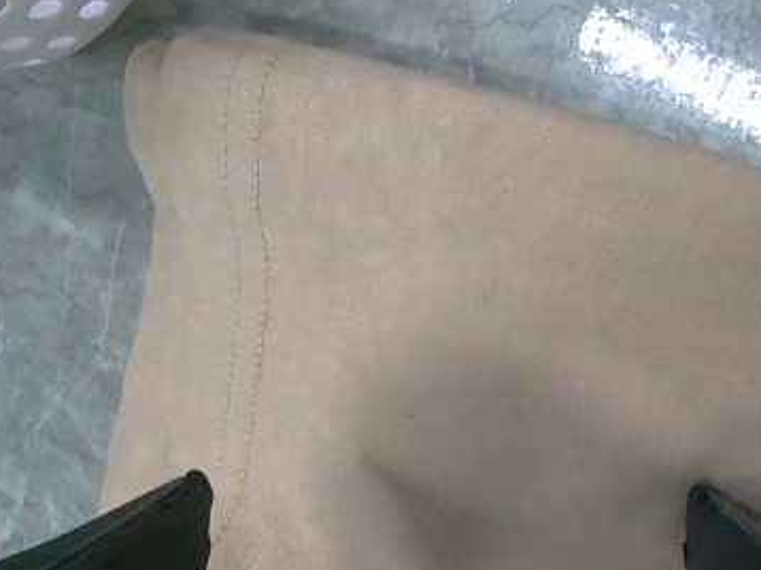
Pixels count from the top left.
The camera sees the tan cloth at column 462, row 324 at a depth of 16.1 cm.
